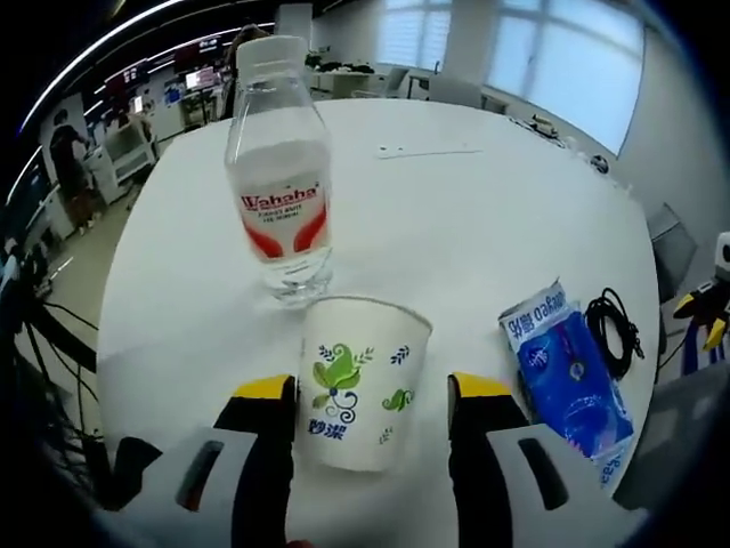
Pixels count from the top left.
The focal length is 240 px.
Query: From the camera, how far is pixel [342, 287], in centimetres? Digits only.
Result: 19.6
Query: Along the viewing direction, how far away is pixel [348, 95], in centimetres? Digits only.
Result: 260.8
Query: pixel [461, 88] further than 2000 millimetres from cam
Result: No
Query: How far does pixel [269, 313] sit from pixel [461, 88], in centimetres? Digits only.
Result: 183.1
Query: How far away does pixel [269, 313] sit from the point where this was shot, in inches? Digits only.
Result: 6.8
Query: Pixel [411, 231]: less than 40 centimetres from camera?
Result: Yes
